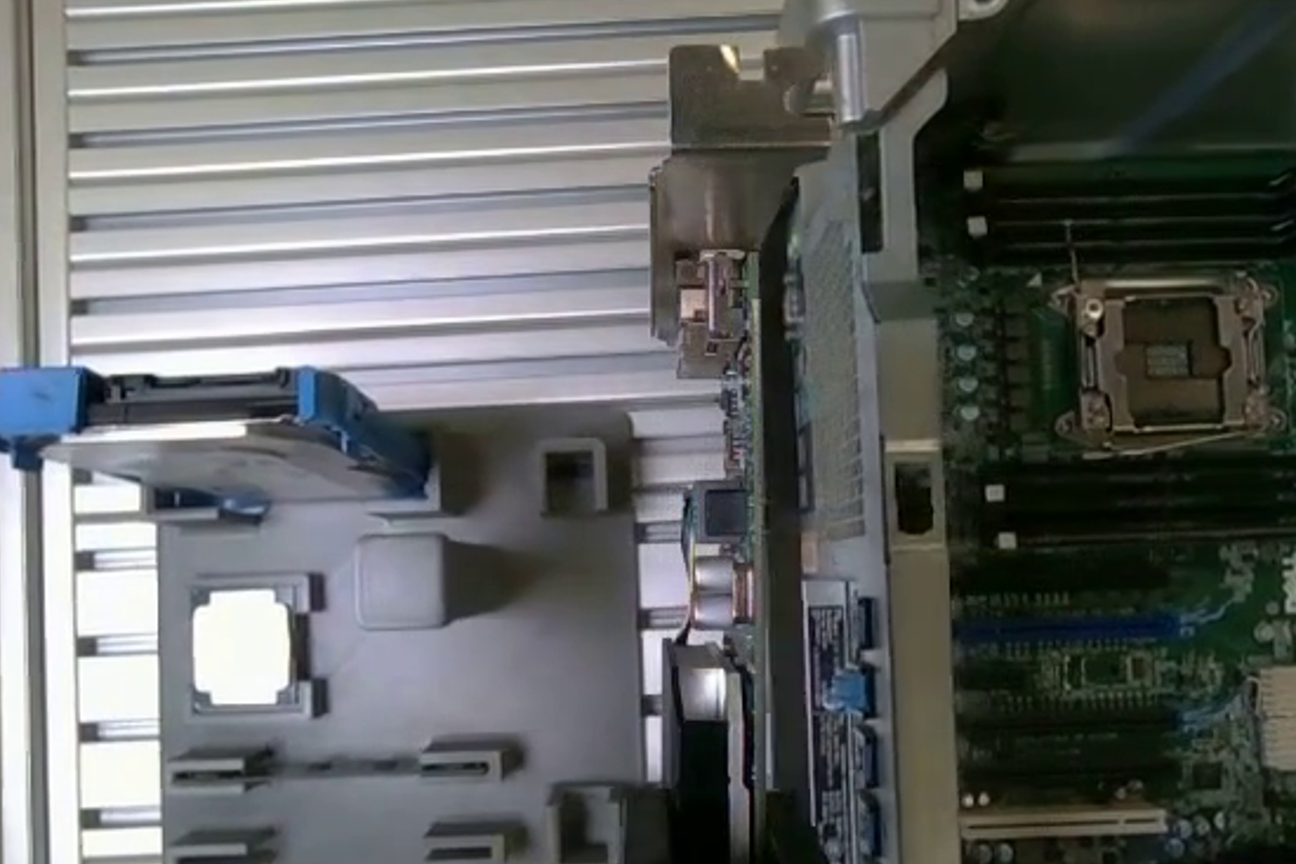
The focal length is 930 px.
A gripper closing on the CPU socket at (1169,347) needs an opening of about 82 mm.
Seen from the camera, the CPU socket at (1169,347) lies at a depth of 404 mm.
